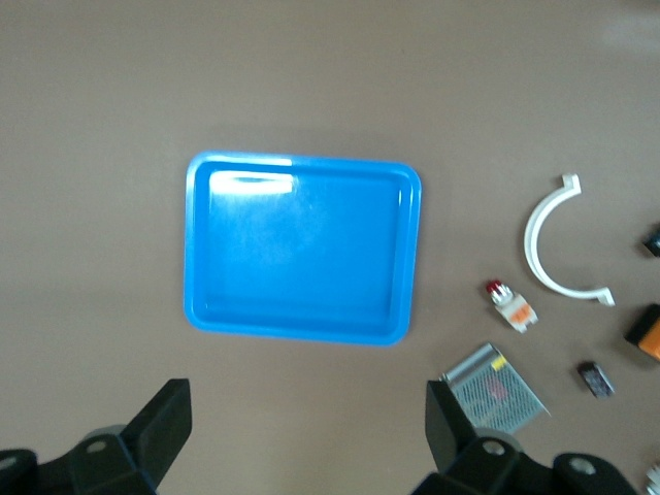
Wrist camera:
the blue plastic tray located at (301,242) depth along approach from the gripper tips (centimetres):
44.4
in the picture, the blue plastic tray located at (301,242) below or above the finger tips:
above
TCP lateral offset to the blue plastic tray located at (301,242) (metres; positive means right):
-0.038
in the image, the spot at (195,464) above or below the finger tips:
below
